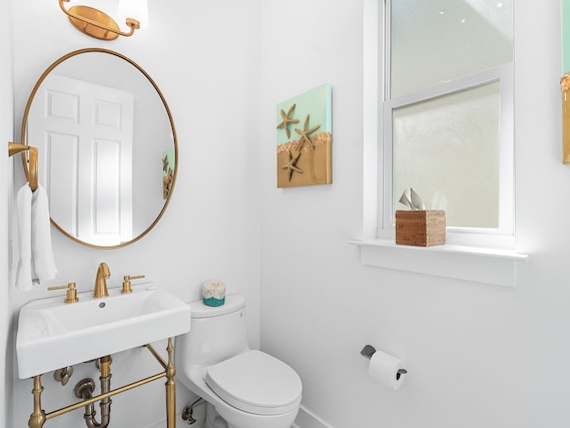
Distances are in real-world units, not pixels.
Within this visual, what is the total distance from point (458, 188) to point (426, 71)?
531 millimetres

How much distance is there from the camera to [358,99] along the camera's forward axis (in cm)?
147

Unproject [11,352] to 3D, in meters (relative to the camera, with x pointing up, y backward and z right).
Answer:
(-0.53, -1.25, -1.04)

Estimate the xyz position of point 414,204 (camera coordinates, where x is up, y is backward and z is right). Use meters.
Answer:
(0.04, -1.29, 0.53)

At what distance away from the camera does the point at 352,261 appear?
1.50 metres

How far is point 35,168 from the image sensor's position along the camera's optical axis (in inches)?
42.4

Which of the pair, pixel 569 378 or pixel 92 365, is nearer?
pixel 569 378

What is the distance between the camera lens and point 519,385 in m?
1.00

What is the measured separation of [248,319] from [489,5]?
6.38ft

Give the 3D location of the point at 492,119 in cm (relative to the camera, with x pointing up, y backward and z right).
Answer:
(35, -116, 77)

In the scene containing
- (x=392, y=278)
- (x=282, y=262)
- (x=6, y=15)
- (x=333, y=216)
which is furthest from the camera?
(x=282, y=262)

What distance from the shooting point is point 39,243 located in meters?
1.09

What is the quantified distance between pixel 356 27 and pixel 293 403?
1678mm

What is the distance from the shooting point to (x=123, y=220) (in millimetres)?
1541

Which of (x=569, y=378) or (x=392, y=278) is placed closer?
(x=569, y=378)

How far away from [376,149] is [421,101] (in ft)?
0.91

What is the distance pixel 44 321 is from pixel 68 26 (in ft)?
4.02

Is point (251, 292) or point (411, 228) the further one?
point (251, 292)

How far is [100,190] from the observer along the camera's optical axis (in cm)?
149

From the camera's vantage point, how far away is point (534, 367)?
0.97 m

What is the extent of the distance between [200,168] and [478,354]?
1.54 meters

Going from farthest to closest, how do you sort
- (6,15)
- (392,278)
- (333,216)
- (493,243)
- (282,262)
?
1. (282,262)
2. (333,216)
3. (392,278)
4. (493,243)
5. (6,15)

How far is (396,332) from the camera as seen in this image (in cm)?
133
